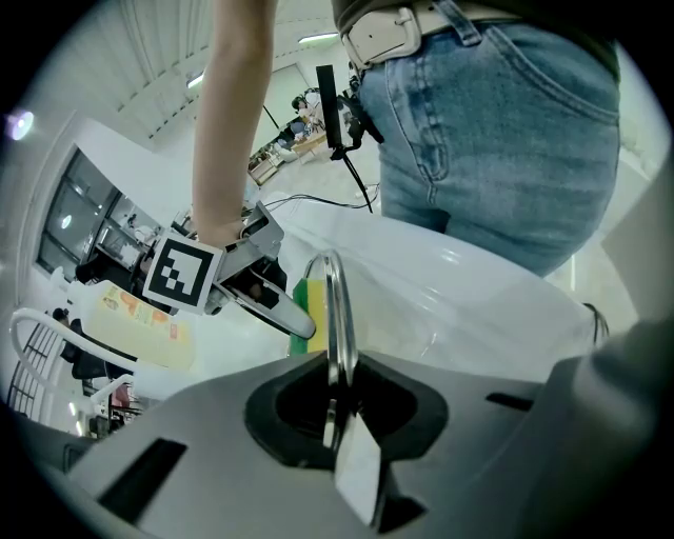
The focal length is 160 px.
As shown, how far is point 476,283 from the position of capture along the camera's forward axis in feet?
0.383

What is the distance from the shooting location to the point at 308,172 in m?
2.521

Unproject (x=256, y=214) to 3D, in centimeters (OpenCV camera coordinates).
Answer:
(-10.7, -7.1, 18.6)

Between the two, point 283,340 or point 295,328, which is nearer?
point 295,328

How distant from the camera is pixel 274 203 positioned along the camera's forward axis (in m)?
0.344

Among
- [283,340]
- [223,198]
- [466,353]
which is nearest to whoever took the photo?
[466,353]

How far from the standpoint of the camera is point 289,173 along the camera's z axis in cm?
290.4

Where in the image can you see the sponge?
[305, 301]

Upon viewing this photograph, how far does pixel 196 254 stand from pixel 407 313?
205 mm

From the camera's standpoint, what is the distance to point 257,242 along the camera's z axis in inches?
6.91

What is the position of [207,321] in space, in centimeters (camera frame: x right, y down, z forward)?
(-32.1, 12.8, 31.2)

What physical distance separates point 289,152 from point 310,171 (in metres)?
1.306

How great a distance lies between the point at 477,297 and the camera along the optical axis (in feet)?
0.372

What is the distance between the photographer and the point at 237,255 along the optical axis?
137 mm

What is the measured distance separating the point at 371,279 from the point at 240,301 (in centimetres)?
13.8

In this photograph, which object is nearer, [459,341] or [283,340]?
[459,341]

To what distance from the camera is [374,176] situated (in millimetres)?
1671

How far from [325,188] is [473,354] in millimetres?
2217
